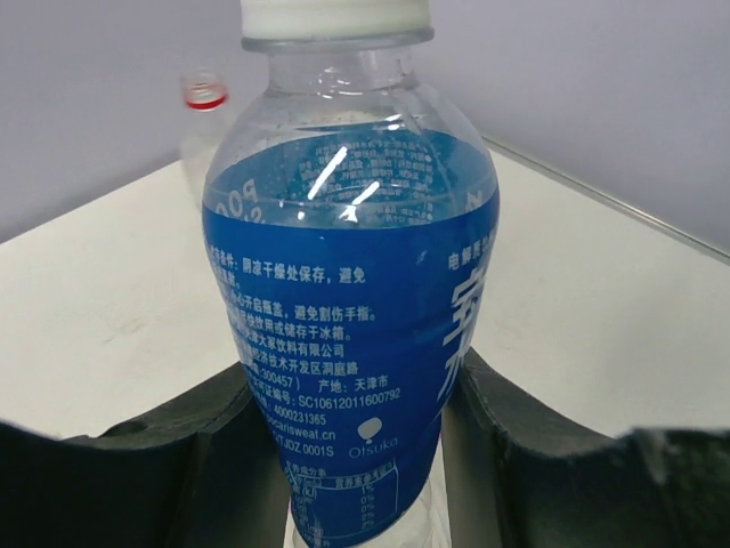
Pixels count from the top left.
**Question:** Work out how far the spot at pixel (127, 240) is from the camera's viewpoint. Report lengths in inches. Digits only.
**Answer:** 22.3

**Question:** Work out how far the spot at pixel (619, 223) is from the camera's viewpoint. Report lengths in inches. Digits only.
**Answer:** 23.5

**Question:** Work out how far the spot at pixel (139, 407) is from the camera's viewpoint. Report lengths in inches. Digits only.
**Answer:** 16.9

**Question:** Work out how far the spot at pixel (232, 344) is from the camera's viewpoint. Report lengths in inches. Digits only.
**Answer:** 18.7

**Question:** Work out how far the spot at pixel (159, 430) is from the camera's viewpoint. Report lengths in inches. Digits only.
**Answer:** 2.8

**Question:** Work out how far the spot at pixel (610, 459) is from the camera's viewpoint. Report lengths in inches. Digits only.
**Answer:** 1.6

